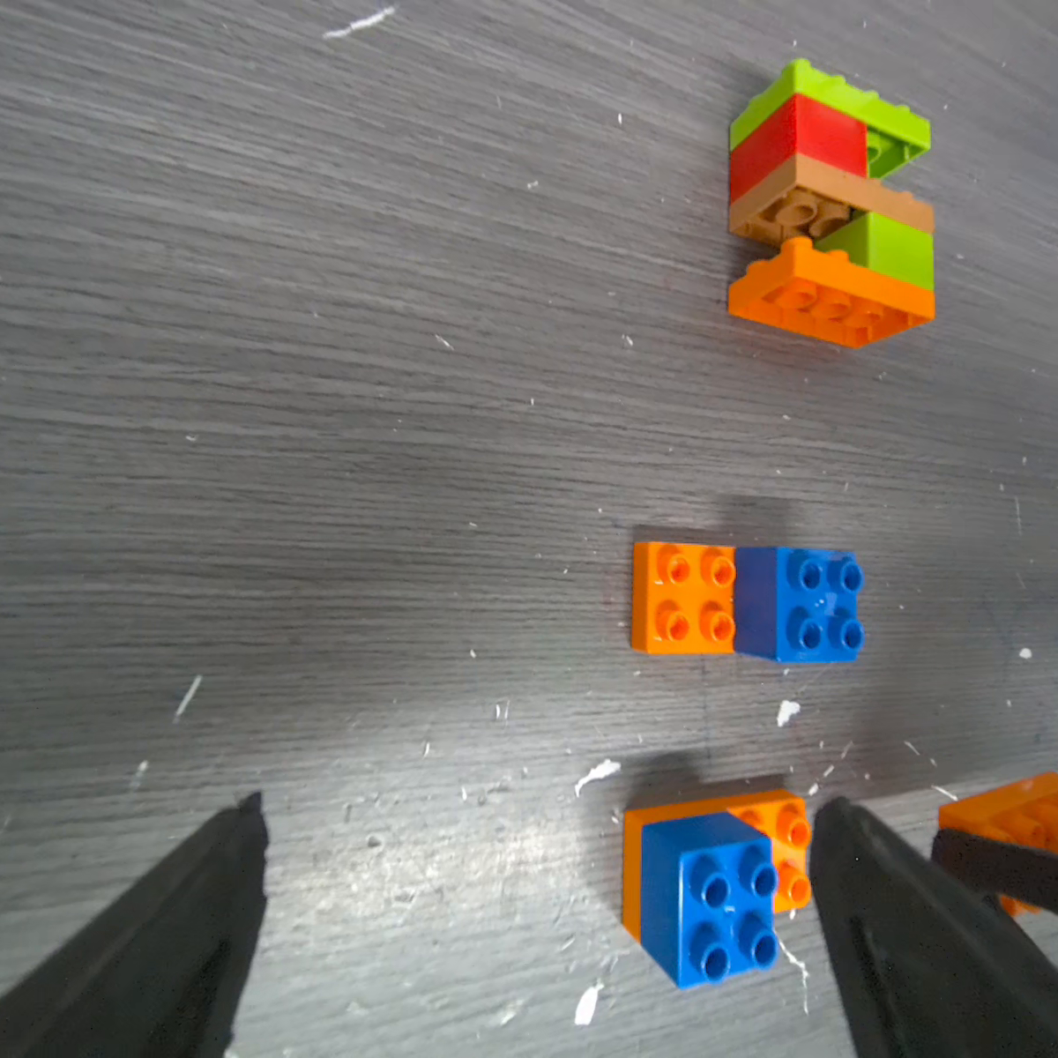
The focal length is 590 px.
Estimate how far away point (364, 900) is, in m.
0.15
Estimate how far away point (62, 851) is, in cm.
12.8
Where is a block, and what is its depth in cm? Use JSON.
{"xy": [681, 575], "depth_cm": 17.9}
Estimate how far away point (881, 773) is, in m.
0.22
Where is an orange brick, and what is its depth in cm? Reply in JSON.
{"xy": [775, 809], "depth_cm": 18.9}
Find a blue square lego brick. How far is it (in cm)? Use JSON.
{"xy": [711, 875], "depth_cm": 15.0}
